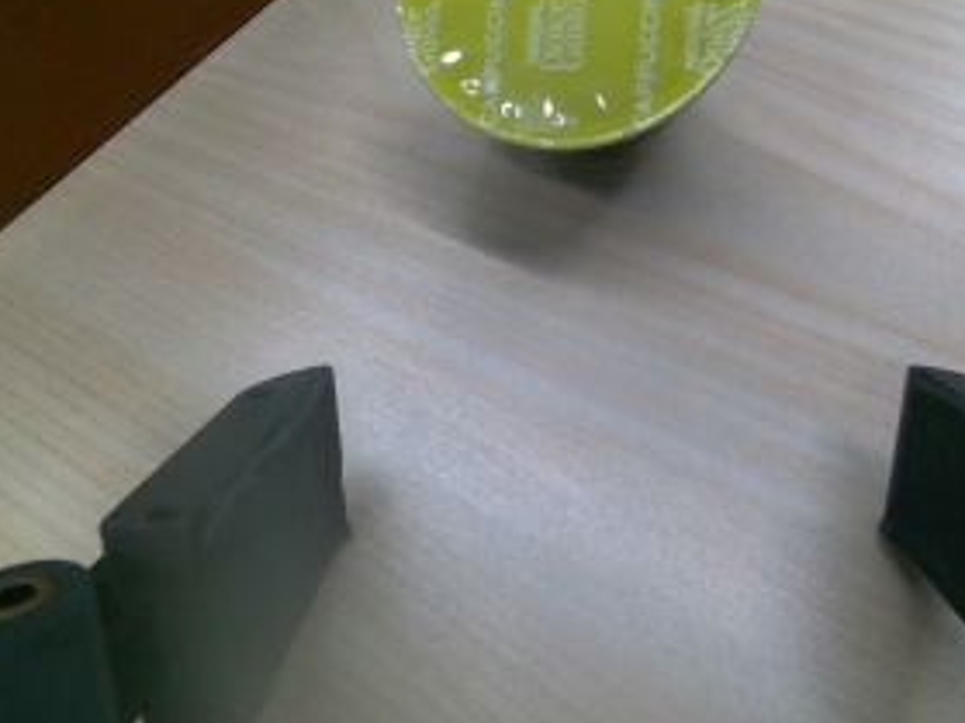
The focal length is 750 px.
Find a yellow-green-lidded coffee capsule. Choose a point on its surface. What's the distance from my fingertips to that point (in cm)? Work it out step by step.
Where the fingertips would meet: pixel (611, 409), depth ≈ 11.2 cm
Yellow-green-lidded coffee capsule: pixel (565, 43), depth ≈ 10.3 cm
Forward = object depth - fingertip depth = 10.3 - 11.2 = -0.9 cm
Right of the fingertips ≈ -0.7 cm
Down from the fingertips ≈ -5.1 cm
Total distance = √(forward² + right² + down²) = √((-0.9)² + (-0.7)² + (-5.1)²) = 5.2 cm
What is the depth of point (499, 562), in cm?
10.3
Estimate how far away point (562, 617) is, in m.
0.099
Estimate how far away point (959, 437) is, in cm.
7.7
